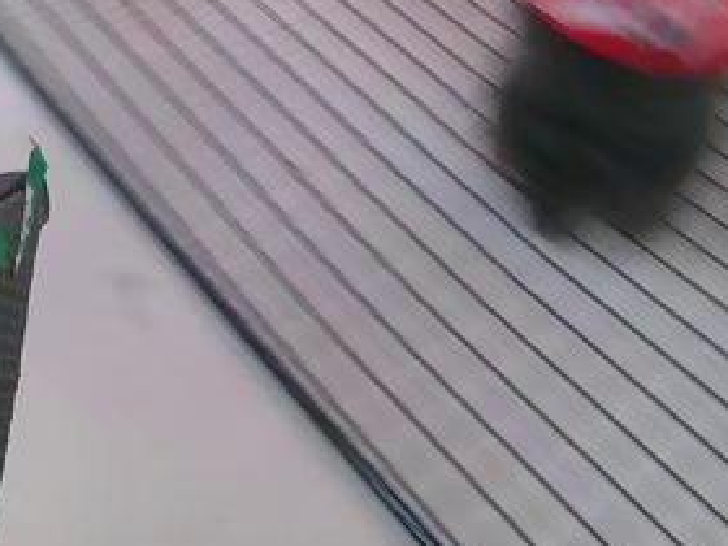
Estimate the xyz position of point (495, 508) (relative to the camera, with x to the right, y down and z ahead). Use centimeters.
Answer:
(2.8, 5.0, 23.3)

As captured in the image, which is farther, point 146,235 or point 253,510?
point 146,235

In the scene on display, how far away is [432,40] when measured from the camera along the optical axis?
0.338 meters

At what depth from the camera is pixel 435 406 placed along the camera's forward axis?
24.8 cm

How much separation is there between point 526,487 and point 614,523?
20 mm

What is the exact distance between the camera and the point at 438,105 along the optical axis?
0.317m

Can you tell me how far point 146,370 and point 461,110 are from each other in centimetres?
13.0

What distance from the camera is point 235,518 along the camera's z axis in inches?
8.83

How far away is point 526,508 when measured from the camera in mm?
233

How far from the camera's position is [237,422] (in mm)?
239

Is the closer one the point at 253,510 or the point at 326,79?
the point at 253,510

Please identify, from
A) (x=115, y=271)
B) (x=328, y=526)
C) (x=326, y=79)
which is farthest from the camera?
(x=326, y=79)

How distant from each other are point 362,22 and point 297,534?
0.183 m

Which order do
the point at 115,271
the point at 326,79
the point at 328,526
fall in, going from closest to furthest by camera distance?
the point at 328,526
the point at 115,271
the point at 326,79

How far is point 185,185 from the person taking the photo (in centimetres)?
28.5

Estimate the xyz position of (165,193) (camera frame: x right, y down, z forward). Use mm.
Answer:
(-55, -22, 282)

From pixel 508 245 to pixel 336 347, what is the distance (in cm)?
5.9

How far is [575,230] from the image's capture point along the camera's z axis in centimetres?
28.7

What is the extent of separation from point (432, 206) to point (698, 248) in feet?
0.240

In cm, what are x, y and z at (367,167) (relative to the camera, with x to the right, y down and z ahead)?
(0.1, -3.1, 29.7)

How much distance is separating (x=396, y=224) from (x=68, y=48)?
0.124 metres

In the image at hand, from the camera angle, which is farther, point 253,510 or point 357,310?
point 357,310

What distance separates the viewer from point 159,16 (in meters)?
0.334
